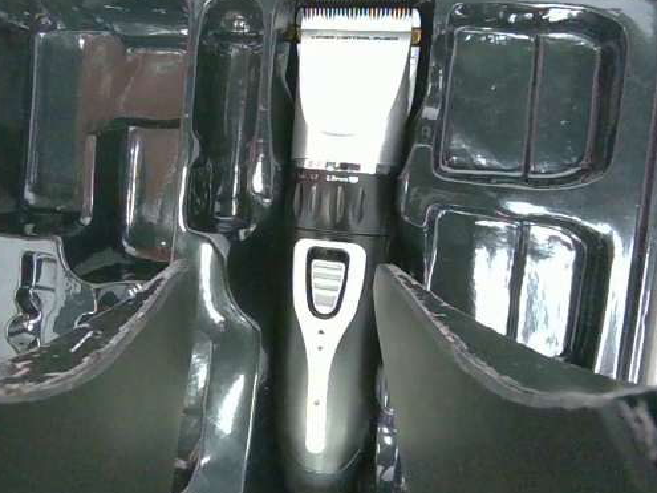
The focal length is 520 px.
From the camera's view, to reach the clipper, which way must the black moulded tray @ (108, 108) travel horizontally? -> right
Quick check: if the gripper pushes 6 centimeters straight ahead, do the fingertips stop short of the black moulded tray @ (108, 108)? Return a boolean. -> true
